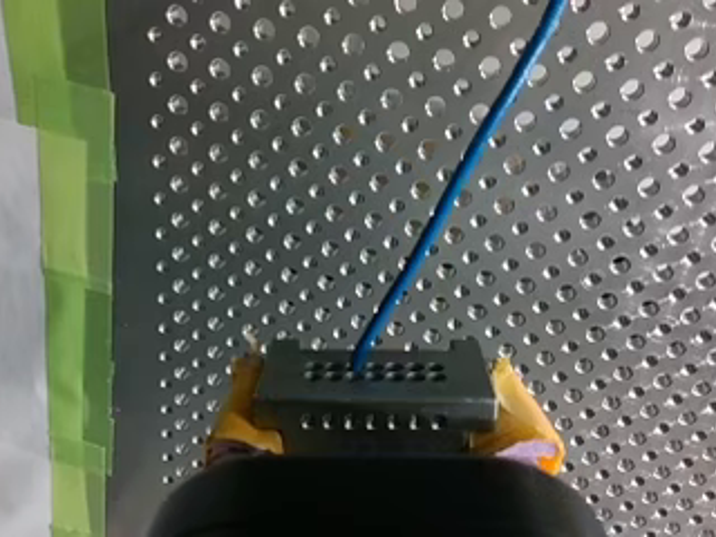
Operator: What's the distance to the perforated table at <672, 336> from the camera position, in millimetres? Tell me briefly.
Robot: The estimated depth of the perforated table at <672, 336> from the camera is 336 mm.
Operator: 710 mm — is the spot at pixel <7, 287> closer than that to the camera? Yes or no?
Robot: Yes.
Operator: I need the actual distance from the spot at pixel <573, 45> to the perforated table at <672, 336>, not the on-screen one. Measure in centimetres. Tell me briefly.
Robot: From the spot at pixel <573, 45> to the perforated table at <672, 336> it is 15.3 cm.
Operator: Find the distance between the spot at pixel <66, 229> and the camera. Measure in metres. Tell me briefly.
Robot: The spot at pixel <66, 229> has a depth from the camera of 0.366 m.
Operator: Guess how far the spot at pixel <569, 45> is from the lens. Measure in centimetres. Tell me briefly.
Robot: From the viewpoint of this photo, the spot at pixel <569, 45> is 28.3 cm away.
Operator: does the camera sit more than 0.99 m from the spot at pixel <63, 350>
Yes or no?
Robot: No.
